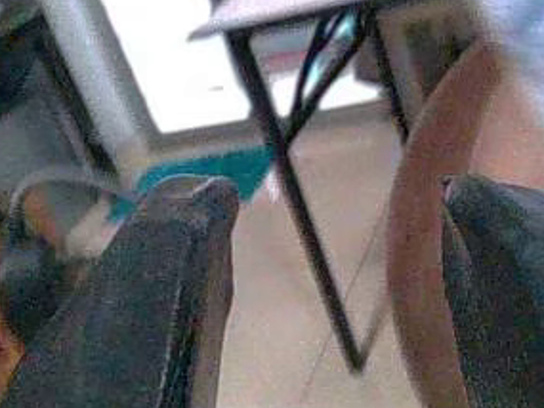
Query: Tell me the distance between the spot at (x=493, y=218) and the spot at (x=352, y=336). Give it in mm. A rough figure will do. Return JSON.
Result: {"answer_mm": 1315}
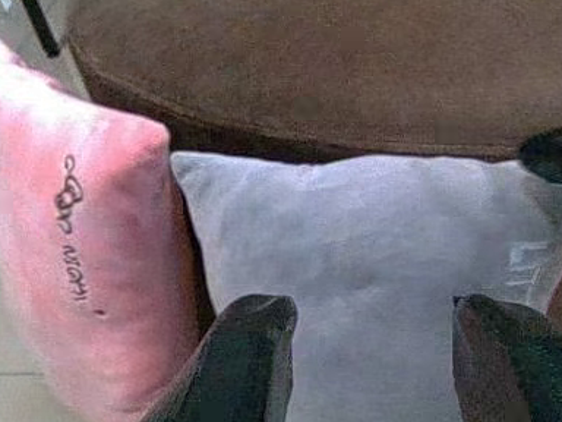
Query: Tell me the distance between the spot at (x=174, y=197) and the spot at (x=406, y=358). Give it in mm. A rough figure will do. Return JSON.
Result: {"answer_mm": 204}
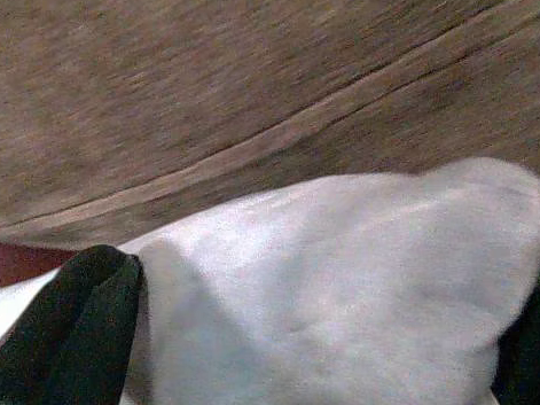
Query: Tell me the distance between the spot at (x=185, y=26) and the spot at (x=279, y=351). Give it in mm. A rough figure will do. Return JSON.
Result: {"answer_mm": 69}
